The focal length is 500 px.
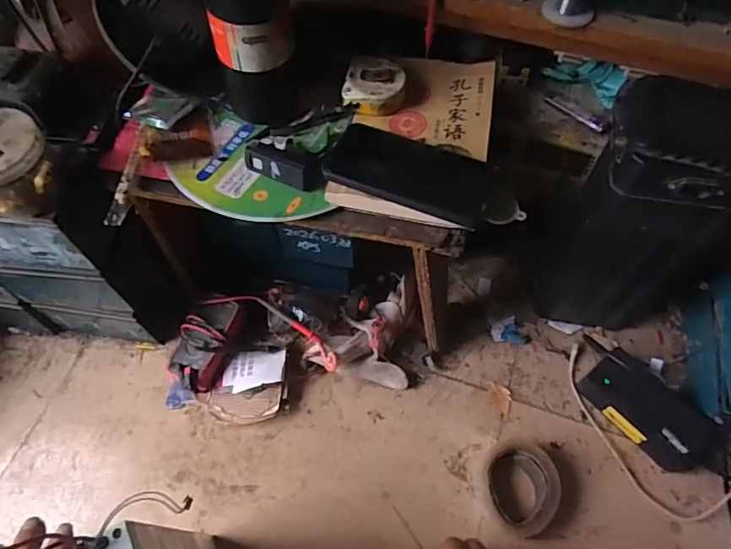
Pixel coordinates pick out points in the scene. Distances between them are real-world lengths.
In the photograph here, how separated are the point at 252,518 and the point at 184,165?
430 mm

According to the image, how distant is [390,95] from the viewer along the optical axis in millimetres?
525

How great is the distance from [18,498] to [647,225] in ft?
2.66

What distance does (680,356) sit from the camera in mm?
724

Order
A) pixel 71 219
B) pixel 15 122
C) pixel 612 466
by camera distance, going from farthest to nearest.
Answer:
pixel 612 466, pixel 71 219, pixel 15 122

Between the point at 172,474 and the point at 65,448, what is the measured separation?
0.15 meters

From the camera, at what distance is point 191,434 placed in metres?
0.68

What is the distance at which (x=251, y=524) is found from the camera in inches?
24.38

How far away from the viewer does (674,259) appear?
1.818 ft

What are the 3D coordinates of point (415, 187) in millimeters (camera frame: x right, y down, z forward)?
(83, -144, 829)

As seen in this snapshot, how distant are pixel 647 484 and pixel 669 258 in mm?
303

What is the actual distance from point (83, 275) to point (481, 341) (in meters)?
0.53

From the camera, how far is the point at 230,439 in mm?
675

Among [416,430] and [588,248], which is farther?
[416,430]

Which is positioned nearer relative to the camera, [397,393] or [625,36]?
[625,36]

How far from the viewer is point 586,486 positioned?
64.6cm

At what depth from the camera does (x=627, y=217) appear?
0.50 meters

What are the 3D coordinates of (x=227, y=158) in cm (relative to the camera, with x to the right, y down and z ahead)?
(-14.7, -12.4, 53.5)

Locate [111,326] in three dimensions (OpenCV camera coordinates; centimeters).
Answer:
(-37.2, 7.6, 73.6)

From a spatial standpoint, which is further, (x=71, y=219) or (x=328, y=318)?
(x=328, y=318)

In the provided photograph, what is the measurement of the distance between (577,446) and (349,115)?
51.5 cm

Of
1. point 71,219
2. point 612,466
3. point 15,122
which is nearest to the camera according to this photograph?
point 15,122

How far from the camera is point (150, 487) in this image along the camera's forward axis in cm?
64.0
